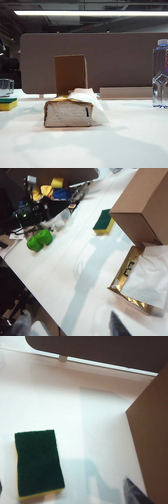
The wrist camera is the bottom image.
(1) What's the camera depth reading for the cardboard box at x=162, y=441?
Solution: 11.0 in.
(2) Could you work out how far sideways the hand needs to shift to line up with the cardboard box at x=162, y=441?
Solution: Right 6.1 in.
